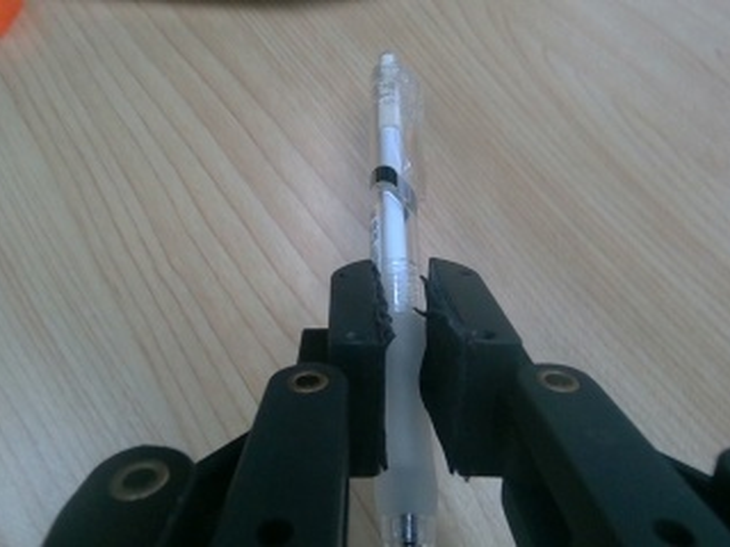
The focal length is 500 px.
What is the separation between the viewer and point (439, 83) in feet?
0.601

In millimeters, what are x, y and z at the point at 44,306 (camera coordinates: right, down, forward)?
(-99, 10, 151)

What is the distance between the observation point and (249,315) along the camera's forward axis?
0.147m

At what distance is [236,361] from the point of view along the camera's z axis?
0.141 m

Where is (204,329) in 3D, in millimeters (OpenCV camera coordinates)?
(-47, 16, 145)

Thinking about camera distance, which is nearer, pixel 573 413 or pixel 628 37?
pixel 573 413

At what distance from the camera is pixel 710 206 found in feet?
0.513

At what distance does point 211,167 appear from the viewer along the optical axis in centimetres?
17.1

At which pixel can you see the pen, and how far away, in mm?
[393,147], 114 mm

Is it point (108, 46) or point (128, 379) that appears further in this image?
point (108, 46)

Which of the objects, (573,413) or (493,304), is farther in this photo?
(493,304)

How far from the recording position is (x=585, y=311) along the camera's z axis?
0.470ft

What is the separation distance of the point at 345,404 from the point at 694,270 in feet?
0.430

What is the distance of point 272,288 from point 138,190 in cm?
6.2

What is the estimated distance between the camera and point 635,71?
182 mm

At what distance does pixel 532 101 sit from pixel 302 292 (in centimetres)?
10.8

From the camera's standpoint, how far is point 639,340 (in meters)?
0.139

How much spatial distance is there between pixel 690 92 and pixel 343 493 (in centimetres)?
19.3
